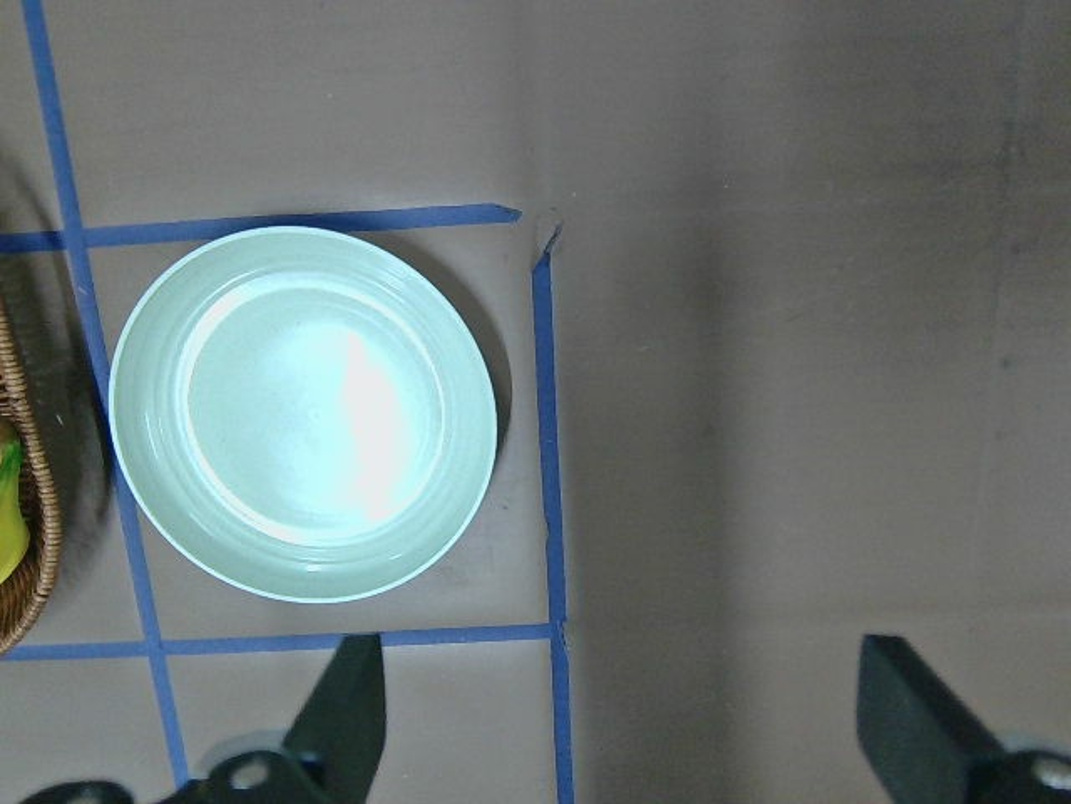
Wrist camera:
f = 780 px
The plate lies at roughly 415mm from the camera.
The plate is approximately 197mm in width.
